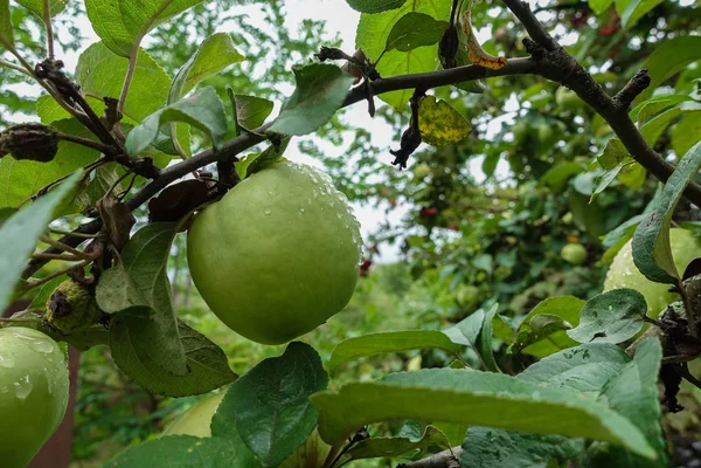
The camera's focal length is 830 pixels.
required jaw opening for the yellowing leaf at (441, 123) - 2.1 cm
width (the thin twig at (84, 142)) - 0.3 cm
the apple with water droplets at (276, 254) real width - 6.9 cm
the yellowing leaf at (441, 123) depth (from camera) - 40.4 cm
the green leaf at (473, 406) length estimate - 9.9 cm
